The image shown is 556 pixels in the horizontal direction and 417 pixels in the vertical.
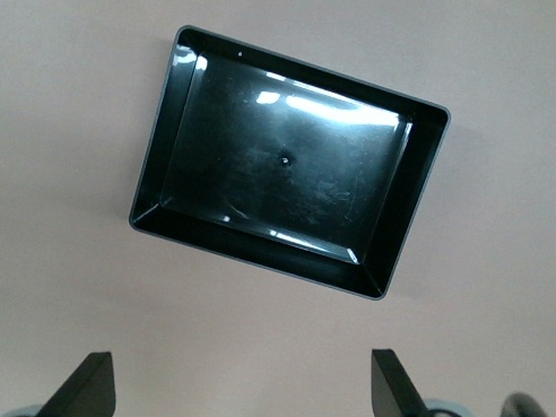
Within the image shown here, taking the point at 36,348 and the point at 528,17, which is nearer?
the point at 528,17

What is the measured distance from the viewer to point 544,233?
61.7 centimetres

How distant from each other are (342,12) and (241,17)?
133 mm

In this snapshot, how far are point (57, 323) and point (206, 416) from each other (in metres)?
0.261

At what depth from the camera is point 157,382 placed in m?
0.654

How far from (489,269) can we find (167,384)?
0.500 metres

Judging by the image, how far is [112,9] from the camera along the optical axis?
0.561 meters

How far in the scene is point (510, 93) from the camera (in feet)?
1.913

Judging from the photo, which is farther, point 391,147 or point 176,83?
point 391,147

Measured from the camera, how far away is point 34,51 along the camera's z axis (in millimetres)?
570

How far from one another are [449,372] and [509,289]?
0.150m

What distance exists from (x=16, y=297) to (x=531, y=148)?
75.8cm

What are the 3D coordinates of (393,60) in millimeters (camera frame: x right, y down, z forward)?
(153, -196, 576)

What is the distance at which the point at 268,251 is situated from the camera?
0.577 m

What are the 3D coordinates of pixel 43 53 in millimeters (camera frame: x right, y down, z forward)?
(-313, -207, 570)

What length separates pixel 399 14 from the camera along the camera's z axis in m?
0.565

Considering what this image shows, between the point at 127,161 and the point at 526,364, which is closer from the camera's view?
the point at 127,161

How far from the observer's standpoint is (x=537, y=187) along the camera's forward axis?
606 millimetres

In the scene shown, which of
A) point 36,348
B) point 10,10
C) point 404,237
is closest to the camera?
point 404,237

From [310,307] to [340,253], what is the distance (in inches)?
3.60

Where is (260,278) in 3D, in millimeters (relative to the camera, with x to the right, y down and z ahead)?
(-25, 100, 627)

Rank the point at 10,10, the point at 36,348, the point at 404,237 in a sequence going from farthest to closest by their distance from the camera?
the point at 36,348, the point at 10,10, the point at 404,237

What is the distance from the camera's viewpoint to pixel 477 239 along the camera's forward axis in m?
0.619
